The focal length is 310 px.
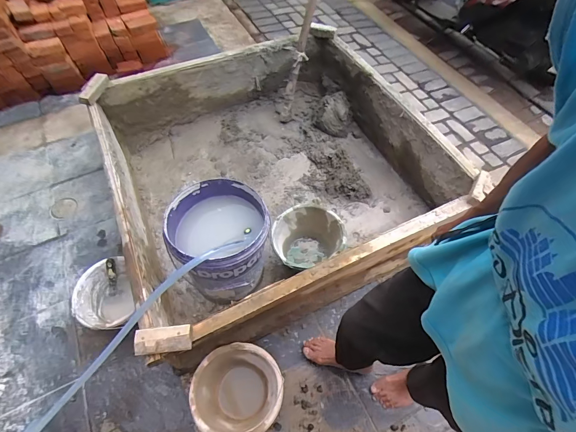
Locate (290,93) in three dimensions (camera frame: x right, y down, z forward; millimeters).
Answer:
(14, -609, 1540)

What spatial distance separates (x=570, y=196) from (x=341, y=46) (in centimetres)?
158.6

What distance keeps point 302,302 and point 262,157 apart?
0.759 meters

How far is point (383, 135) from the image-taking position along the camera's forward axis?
148.0 cm

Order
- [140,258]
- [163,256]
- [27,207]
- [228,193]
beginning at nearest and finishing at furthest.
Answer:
1. [140,258]
2. [228,193]
3. [163,256]
4. [27,207]

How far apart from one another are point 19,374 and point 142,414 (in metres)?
0.448

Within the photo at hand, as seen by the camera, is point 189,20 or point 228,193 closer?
point 228,193

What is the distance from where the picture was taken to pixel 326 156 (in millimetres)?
1493

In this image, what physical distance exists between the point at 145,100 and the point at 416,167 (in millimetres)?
1253

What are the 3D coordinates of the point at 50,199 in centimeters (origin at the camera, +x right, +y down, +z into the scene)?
(-106.6, -7.3, 139.0)

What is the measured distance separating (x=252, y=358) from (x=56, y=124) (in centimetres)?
158.4

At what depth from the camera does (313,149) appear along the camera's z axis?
153.1cm

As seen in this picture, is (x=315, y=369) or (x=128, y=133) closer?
(x=315, y=369)

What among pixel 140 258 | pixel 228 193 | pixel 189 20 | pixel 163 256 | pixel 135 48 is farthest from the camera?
pixel 189 20

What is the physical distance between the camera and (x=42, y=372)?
1042 millimetres

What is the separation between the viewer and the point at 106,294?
3.723 ft

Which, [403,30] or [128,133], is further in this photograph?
[403,30]

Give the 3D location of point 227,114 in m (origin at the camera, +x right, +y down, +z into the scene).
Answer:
(-0.322, -0.540, 1.649)

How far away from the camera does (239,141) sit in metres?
1.577

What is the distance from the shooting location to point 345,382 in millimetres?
1041

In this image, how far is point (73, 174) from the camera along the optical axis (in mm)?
1468

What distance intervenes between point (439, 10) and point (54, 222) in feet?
8.731

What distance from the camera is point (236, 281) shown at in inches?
38.71
